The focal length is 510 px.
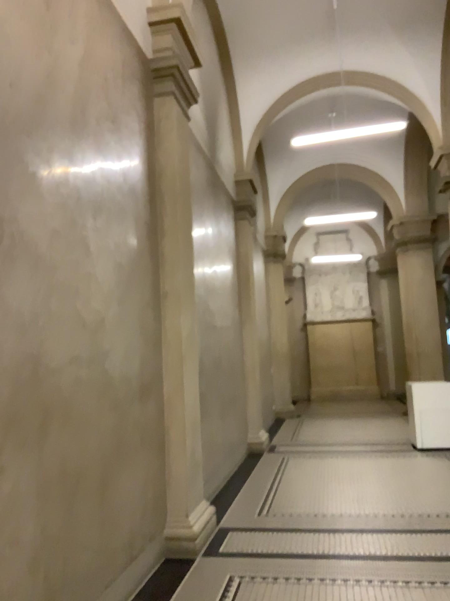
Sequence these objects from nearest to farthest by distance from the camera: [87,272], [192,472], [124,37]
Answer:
[87,272]
[124,37]
[192,472]

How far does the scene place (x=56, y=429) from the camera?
2619 millimetres

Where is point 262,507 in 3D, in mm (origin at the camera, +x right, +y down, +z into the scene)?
(348, 1979, 4816)

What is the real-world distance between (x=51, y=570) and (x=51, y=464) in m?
0.50

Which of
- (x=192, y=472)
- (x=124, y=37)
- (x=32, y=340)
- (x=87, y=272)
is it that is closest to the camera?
(x=32, y=340)

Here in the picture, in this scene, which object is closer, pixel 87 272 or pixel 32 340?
pixel 32 340

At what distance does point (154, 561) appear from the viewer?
3.83 metres

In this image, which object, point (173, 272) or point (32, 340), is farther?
point (173, 272)

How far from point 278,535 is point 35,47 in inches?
157

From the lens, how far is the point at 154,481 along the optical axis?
13.3ft

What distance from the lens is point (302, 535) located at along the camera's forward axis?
14.0 feet

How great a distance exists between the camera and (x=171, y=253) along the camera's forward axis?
446 centimetres

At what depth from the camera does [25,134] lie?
99.4 inches

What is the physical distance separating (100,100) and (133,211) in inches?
32.7

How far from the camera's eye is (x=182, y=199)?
462 cm

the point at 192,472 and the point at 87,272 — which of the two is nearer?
the point at 87,272

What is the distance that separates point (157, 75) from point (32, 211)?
262 cm

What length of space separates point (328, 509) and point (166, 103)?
13.2ft

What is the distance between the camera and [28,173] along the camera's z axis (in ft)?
8.27

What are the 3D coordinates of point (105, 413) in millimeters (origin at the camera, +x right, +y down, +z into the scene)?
(-764, 725, 3211)

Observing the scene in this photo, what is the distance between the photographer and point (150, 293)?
4.15 m

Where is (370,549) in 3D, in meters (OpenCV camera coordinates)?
(1.12, 1.94, 3.93)

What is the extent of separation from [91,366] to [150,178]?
1.93 m
